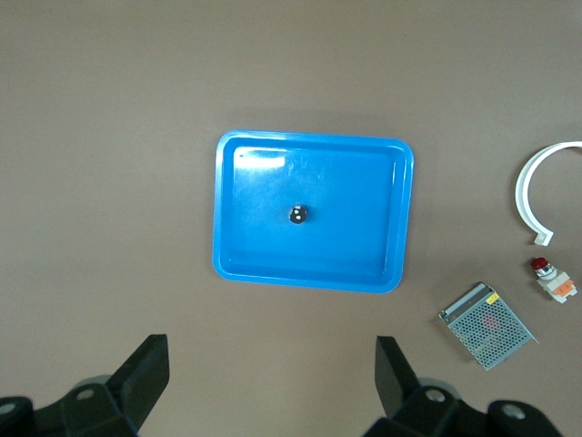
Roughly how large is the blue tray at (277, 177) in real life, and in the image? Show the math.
Real span: about 33.3 cm
Edges: (215, 202), (407, 218)
Span in pixels = sqrt((407 - 215)^2 + (218 - 202)^2) = 193 px
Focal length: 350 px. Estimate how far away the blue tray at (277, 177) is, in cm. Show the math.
Depth = focal length * real span / span in pixels = 350 * 33.3 / 193 = 60.4 cm
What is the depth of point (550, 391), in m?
0.648
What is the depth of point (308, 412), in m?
0.686
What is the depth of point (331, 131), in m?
0.616
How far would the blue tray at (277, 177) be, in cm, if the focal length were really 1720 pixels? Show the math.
Depth = focal length * real span / span in pixels = 1720 * 33.3 / 193 = 296.8 cm
